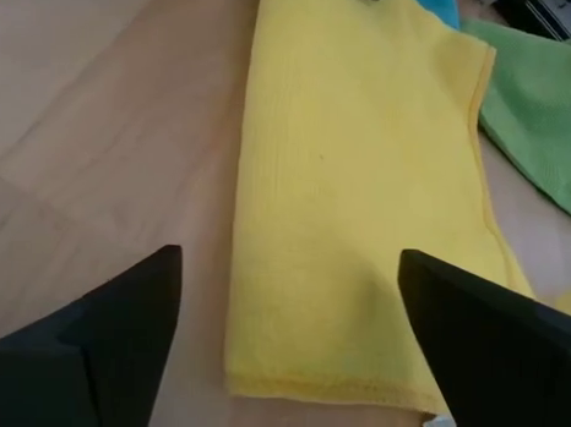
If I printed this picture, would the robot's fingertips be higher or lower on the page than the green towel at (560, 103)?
lower
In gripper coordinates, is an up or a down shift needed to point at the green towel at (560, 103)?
up
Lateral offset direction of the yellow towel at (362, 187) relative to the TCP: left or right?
right
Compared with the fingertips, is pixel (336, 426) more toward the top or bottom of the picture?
bottom
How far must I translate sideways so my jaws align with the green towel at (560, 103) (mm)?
right 174 mm
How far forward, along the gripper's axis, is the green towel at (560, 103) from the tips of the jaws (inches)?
5.6 in
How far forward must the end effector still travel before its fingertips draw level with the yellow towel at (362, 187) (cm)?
2.9 cm
